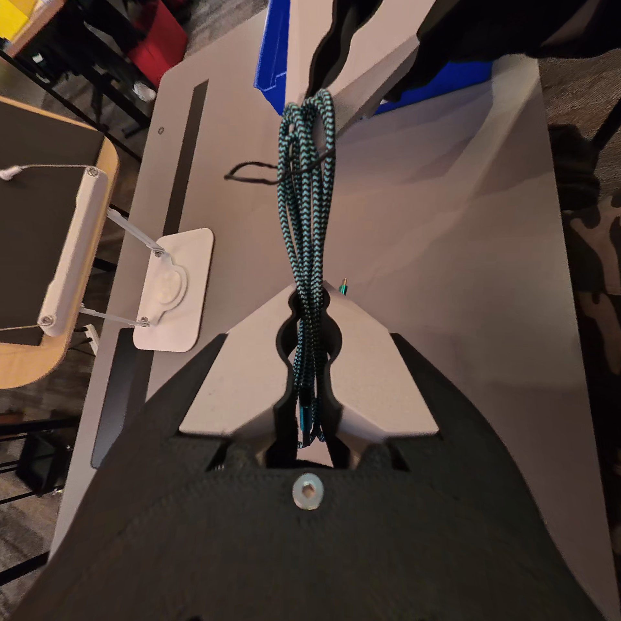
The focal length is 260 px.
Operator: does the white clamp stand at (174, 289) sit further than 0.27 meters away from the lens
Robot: Yes.
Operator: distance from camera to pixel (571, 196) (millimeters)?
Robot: ~466 millimeters.
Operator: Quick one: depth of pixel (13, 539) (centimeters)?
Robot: ~167.6 centimeters.
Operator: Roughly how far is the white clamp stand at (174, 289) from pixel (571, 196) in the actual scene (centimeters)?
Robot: ~72.8 centimeters.
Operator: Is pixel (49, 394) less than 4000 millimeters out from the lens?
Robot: Yes.
